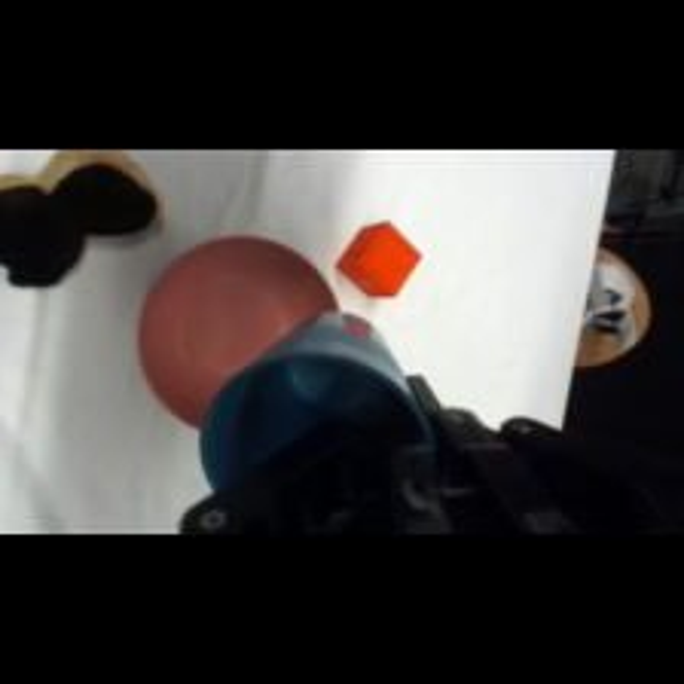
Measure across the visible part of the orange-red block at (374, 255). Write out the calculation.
Physical size ~ 6.7 cm
Edge pixels: (356, 240), (405, 282)
Size in pixels = sqrt((405 - 356)**2 + (282 - 240)**2) = 65 px
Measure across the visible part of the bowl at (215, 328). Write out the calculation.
Physical size ~ 16.2 cm
Edge pixels: (147, 375), (294, 251)
Size in pixels = sqrt((294 - 147)**2 + (375 - 251)**2) = 192 px
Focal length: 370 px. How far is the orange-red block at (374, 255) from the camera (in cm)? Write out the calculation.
Depth = focal length * physical size / size in pixels = 370 * 6.7 / 65 = 38.1 cm
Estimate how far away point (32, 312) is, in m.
0.299
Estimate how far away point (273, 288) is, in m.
0.371
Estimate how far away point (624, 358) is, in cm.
109.5
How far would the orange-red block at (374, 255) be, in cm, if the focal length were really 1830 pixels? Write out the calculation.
Depth = focal length * physical size / size in pixels = 1830 * 6.7 / 65 = 188.6 cm
